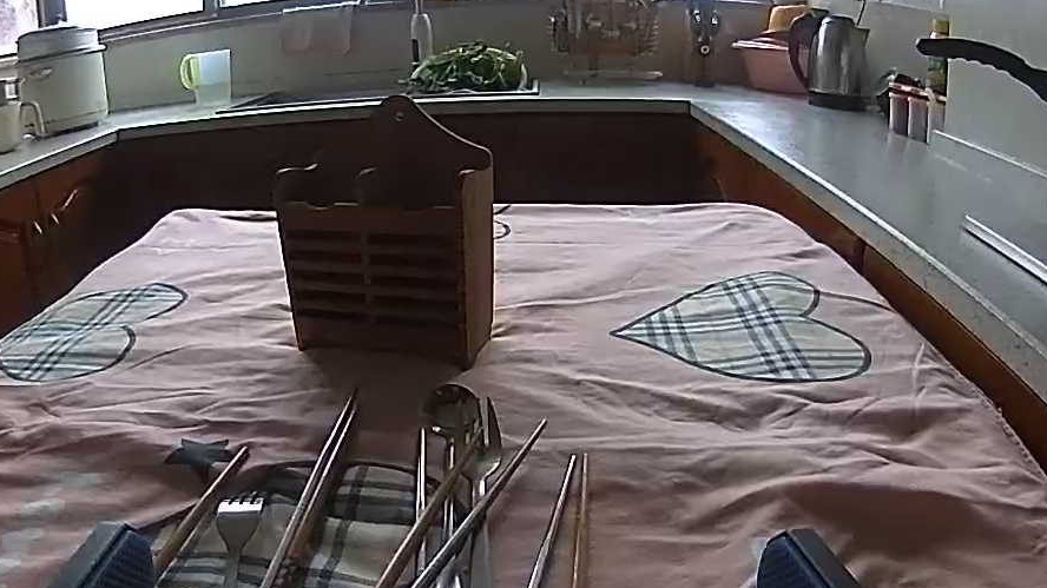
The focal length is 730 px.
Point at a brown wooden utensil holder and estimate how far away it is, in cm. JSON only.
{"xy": [388, 246], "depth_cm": 50.2}
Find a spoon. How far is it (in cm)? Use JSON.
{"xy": [452, 413], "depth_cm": 43.6}
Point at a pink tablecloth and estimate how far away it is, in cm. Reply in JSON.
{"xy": [732, 489], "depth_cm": 35.3}
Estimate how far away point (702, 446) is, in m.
0.386
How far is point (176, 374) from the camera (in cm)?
52.0
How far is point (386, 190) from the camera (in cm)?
51.0
